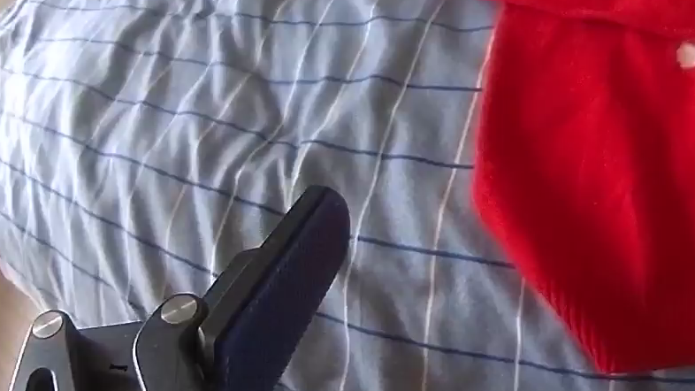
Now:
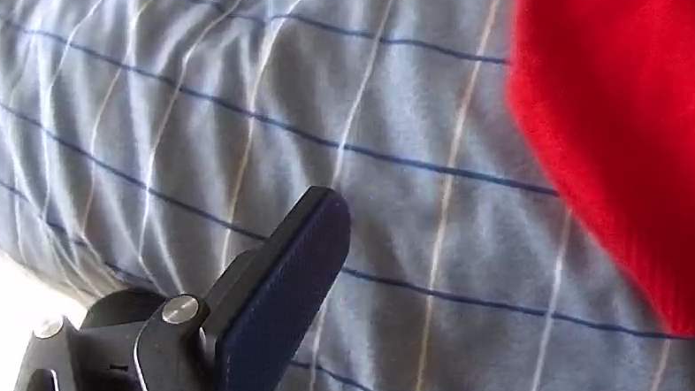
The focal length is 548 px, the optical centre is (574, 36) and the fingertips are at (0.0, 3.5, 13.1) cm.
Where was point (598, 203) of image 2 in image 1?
[539, 273]
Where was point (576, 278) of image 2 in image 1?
[532, 331]
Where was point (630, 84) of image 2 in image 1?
[569, 180]
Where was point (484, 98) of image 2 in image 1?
[459, 197]
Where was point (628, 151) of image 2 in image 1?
[565, 233]
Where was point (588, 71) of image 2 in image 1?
[535, 171]
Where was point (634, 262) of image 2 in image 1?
[572, 322]
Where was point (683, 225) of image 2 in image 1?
[611, 292]
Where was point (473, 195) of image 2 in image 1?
[452, 270]
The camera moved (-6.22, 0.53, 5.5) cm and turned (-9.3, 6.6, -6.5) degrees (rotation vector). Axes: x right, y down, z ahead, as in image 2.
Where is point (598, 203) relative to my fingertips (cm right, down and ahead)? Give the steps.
In image 1: (539, 273)
Lens distortion: large, but it mostly cancels out here
With the camera's turn undone = (539, 273) rotated by (9.3, -6.6, 6.5) degrees = (458, 168)
Disparity in x = 458 - 598 = -140 px
Pixels from centre = 458 - 574 = -116 px
Depth = (focal length * move right - pixels from centre * move ahead) / disparity = (548 * (-6.22) - (-116) * 5.5) / (-140) = (-3408.56 - (-638)) / (-140) = -2770.56 / (-140) = 19.8 cm
Right of the camera ≈ 0.9 cm
Down from the camera ≈ 6.3 cm
Offset = (right, down, depth) - fingertips = (0.9, 6.3, 19.8) - (0.0, 3.5, 13.1) = (0.9, 2.8, 6.7) cm
If I closed now, would that point be between the fingertips? no
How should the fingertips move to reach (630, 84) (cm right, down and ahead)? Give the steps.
In image 1: (569, 180)
Lens distortion: small
With the camera's turn undone = (569, 180) rotated by (9.3, -6.6, 6.5) degrees = (496, 84)
Disparity in x = 496 - 630 = -134 px
Pixels from centre = 496 - 574 = -78 px
Depth = (focal length * move right - pixels from centre * move ahead) / disparity = (548 * (-6.22) - (-78) * 5.5) / (-134) = (-3408.56 - (-429)) / (-134) = -2979.56 / (-134) = 22.2 cm
Right of the camera = (x - centre x) * depth / focal length = (630 - 574) * 22.2 / 548 = 2.3 cm
Down from the camera = (y - centre y) * depth / focal length = (84 - 36) * 22.2 / 548 = 1.9 cm
Offset = (right, down, depth) - fingertips = (2.3, 1.9, 22.2) - (0.0, 3.5, 13.1) = (2.3, -1.6, 9.1) cm
If I closed now, would that point be between the fingertips? no
